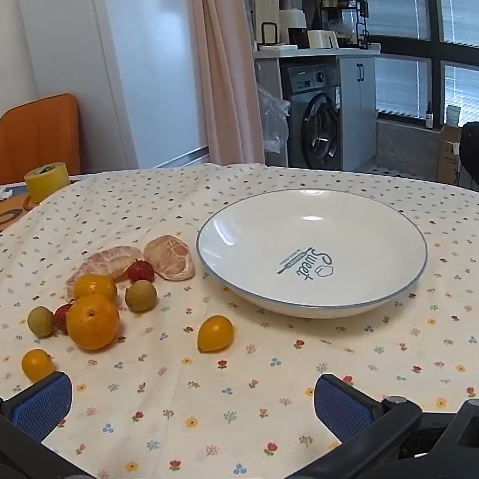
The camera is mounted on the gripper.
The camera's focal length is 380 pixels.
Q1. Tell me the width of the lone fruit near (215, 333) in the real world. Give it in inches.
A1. A grasp on the lone fruit near (215, 333) requires a jaw opening of about 1.1 in.

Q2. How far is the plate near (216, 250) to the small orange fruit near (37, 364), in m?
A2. The segment joining the plate near (216, 250) and the small orange fruit near (37, 364) has a length of 0.185 m.

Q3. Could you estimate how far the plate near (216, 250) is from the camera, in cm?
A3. The range from the camera to the plate near (216, 250) is 34.6 cm.

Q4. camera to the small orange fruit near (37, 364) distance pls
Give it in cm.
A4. The small orange fruit near (37, 364) is at a depth of 26.6 cm.

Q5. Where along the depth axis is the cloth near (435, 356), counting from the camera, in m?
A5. The estimated depth of the cloth near (435, 356) from the camera is 0.232 m.

